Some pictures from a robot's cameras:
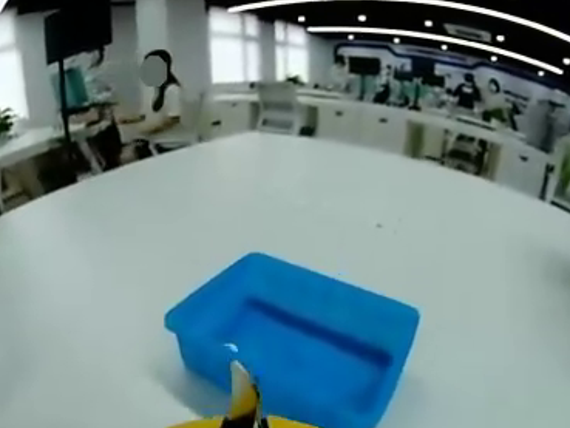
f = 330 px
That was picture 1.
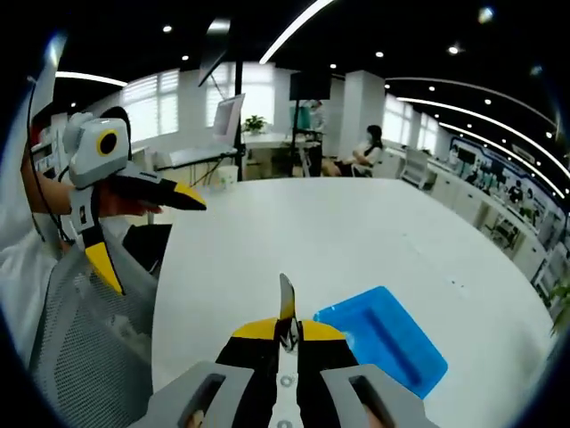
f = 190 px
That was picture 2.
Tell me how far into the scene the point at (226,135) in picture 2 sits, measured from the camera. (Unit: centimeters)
70
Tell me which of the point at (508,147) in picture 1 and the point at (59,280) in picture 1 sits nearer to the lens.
point at (59,280) in picture 1
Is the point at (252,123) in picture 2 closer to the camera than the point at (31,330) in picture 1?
no
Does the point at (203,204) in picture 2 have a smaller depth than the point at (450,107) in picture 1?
yes
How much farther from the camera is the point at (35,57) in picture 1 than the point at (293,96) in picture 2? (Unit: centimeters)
129
